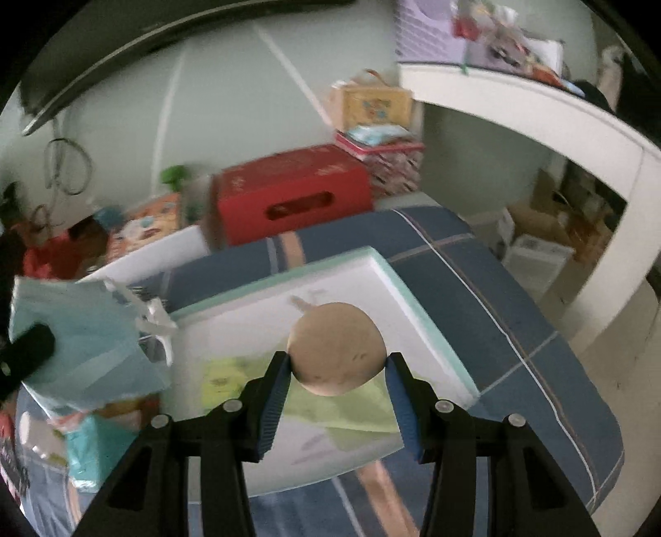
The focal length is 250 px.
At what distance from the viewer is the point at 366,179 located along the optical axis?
0.533 metres

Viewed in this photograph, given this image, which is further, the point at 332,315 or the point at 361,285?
the point at 361,285

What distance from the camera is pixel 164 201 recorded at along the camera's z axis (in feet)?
1.644

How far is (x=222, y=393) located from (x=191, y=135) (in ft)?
2.225

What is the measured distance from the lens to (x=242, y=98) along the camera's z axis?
50.3cm

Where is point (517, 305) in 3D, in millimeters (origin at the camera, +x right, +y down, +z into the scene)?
(248, 19, 279)

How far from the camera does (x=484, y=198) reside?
104.1 centimetres

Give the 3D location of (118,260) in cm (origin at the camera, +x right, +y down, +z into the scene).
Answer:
(-45.0, -6.5, 38.2)

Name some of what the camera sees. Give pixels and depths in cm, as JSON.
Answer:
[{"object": "tan foam ball", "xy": [336, 349], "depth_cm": 11.5}, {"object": "tray", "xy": [383, 268], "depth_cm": 32.0}, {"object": "yellow-green cloth", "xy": [330, 409], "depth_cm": 22.3}]

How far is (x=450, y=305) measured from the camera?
29.2 centimetres

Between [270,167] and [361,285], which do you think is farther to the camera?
[270,167]

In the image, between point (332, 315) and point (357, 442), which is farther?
point (357, 442)

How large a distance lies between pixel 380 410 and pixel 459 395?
80 millimetres

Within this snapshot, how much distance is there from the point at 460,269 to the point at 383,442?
25.3cm

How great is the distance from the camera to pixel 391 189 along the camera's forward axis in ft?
2.116

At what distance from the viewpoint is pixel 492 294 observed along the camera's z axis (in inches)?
11.66

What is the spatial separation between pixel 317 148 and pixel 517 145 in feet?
3.414

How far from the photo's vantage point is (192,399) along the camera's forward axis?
0.234m
